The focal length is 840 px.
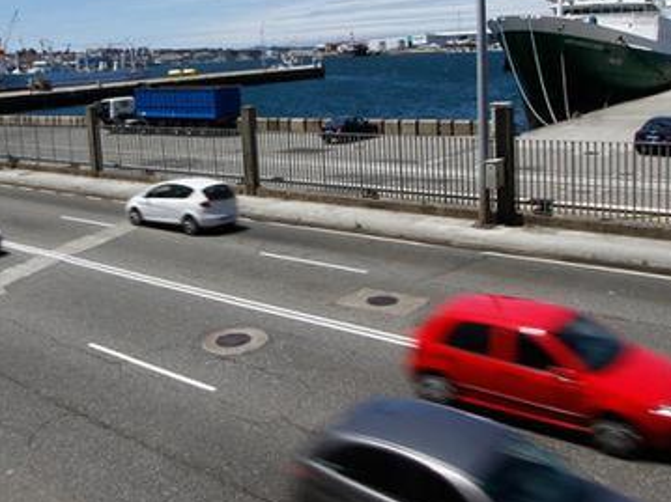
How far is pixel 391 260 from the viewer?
1944cm

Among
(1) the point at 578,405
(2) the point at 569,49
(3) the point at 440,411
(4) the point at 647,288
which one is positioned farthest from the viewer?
(2) the point at 569,49

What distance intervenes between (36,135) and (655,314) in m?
32.2

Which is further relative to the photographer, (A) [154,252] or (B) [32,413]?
(A) [154,252]

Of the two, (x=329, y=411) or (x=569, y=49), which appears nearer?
(x=329, y=411)

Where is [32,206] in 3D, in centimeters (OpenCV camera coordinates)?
(-1083, -160, 2919)

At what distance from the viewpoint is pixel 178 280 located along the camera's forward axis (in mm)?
17935

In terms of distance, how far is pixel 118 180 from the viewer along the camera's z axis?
34.1 meters

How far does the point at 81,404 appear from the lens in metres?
11.5

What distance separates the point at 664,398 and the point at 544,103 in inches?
2017

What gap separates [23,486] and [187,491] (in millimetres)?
1947

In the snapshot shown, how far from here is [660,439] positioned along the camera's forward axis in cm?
955

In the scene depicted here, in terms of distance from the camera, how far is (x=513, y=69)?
2307 inches

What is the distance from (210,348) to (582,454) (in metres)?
6.07

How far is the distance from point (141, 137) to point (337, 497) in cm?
2927

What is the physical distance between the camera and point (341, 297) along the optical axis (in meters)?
16.2

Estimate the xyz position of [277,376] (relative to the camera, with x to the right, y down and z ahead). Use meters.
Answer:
(-0.86, 1.80, 12.22)

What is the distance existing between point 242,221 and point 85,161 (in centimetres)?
1446

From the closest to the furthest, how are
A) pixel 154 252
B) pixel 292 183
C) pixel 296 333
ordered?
1. pixel 296 333
2. pixel 154 252
3. pixel 292 183

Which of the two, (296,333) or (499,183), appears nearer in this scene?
(296,333)

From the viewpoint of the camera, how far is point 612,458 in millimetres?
9809

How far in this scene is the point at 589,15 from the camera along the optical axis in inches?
2755

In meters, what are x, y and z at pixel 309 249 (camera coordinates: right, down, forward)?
(-0.68, -0.06, 20.87)
